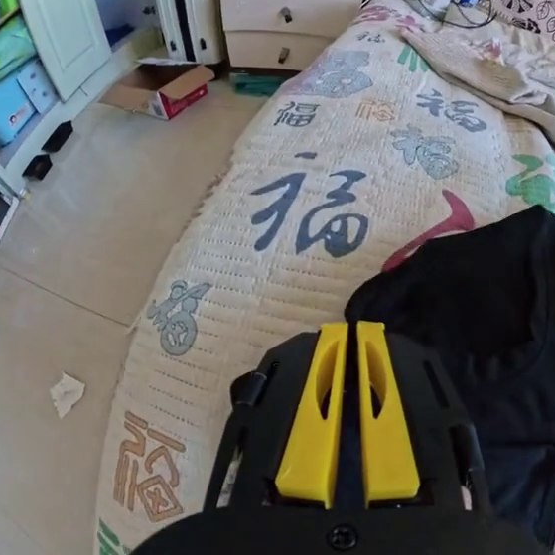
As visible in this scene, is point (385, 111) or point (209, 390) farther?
point (385, 111)

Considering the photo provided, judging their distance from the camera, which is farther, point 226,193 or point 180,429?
point 226,193

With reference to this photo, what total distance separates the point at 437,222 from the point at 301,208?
0.14 meters

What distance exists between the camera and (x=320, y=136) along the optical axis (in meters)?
0.33

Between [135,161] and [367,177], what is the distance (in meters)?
1.14

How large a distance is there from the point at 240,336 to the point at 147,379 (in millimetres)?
97

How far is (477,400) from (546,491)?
5.11 inches

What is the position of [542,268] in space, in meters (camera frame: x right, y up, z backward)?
(0.277, 0.021, -0.208)

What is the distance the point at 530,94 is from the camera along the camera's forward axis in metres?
0.32

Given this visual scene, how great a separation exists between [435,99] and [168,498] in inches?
24.29

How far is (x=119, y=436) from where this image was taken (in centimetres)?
21.6

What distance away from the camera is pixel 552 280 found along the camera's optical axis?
0.20m

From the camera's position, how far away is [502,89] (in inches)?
13.35

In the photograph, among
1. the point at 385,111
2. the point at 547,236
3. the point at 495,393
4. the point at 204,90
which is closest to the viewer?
the point at 495,393

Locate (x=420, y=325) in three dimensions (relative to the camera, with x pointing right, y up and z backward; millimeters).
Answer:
(116, -38, -206)

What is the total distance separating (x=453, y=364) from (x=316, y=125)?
0.32 m

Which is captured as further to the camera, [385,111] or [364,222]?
[385,111]

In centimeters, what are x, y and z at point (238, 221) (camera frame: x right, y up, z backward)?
(-4.0, 5.6, -28.8)

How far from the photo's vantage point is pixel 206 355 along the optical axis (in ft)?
0.77

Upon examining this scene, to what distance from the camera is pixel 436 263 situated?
22.7cm

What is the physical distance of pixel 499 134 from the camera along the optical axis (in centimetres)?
32.6

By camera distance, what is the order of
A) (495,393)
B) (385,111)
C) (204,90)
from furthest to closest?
(204,90) > (385,111) > (495,393)

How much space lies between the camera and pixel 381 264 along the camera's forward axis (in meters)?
0.24
